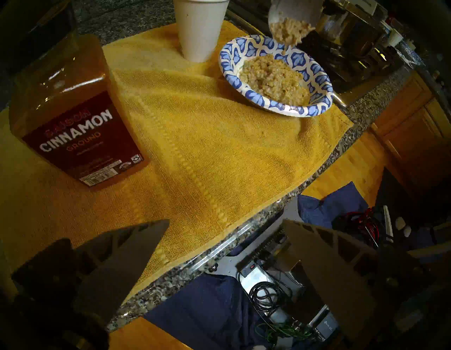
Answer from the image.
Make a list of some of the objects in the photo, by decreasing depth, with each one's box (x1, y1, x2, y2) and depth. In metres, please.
- dark blue cloth: [298, 182, 368, 229]; 1.210 m
- dark blue cloth: [144, 274, 269, 350]; 0.824 m
- stove: [227, 0, 403, 108]; 0.300 m
- oatmeal: [239, 54, 310, 106]; 0.251 m
- blue patterned paper bowl: [219, 35, 333, 117]; 0.247 m
- oatmeal: [270, 18, 315, 46]; 0.215 m
- yellow towel: [0, 22, 352, 296]; 0.212 m

